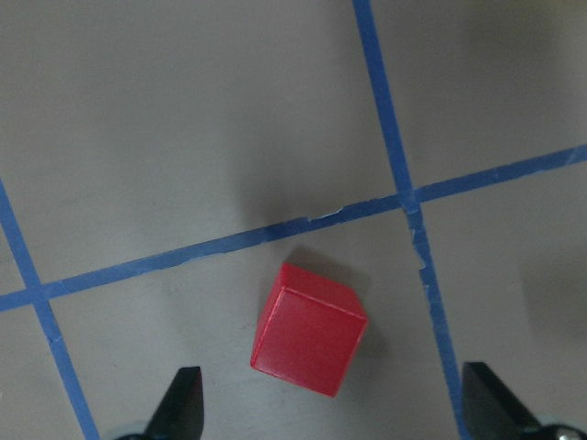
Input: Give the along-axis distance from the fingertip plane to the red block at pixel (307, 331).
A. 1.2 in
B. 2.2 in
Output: B
